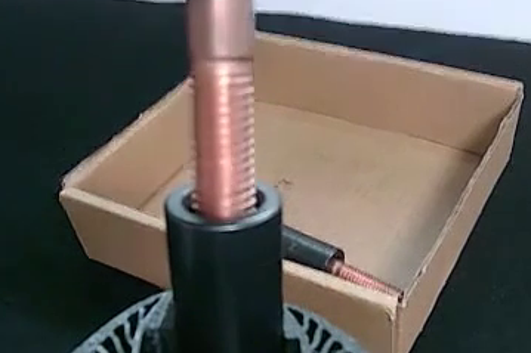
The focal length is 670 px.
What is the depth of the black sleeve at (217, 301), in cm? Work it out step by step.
Real size ≈ 1.9 cm
Endpoints: (174, 304), (282, 298)
Size in pixels = √((282 − 174)² + (304 − 298)²) = 108 px
Distance from the camera = focal length × real size ÷ size in pixels = 670 × 1.9 ÷ 108 = 11.8 cm
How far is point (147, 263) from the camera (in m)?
0.29
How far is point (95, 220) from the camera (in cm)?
29.4
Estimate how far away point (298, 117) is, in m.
0.42
